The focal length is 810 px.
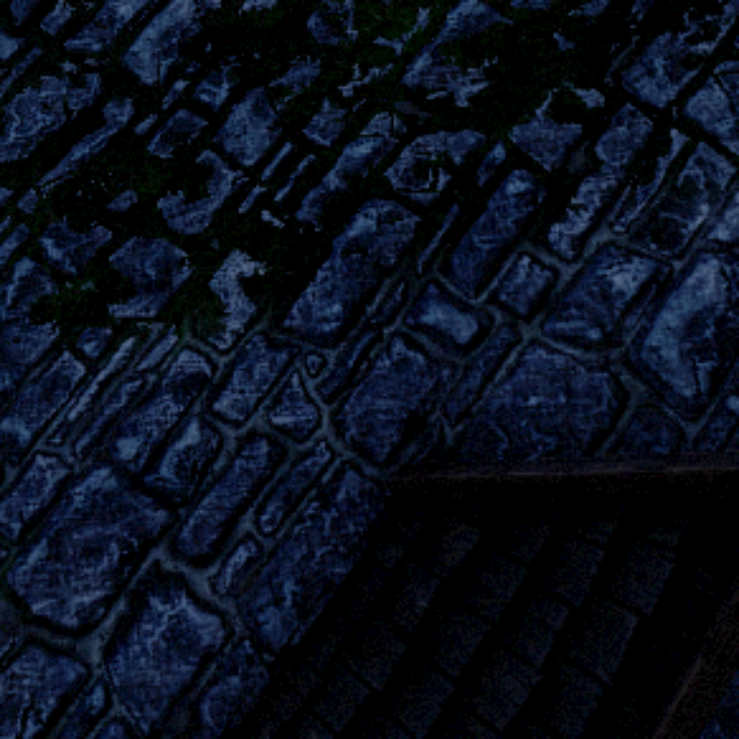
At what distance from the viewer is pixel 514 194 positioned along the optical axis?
4537 mm

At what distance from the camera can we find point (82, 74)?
16.1 ft

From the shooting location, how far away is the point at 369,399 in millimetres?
4236

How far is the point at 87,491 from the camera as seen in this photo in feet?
13.6

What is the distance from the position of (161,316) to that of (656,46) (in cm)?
319

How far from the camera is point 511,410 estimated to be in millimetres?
4200

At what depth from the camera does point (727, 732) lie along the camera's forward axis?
3795 mm

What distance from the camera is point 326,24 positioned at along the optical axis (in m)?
4.92

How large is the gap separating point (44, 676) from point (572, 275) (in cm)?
332

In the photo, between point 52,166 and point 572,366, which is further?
point 52,166

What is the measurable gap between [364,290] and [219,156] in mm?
1232

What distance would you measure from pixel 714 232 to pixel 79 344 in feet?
11.2

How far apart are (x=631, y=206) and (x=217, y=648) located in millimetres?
3081

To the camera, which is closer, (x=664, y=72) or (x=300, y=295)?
(x=300, y=295)

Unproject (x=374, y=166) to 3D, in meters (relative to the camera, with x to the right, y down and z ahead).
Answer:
(0.01, -1.17, 4.62)

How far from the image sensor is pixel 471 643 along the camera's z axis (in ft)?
11.5

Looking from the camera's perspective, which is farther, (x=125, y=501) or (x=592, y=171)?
(x=592, y=171)

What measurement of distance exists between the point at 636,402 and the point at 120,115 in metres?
3.35

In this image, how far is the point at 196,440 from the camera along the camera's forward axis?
420 centimetres

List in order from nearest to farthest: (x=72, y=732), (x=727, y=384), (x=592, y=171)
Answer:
(x=72, y=732) < (x=727, y=384) < (x=592, y=171)

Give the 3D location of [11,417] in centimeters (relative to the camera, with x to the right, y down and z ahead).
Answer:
(-198, 26, 426)

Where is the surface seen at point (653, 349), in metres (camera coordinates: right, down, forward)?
(1.36, -0.12, 4.27)

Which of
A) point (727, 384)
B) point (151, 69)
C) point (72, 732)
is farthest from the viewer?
point (151, 69)
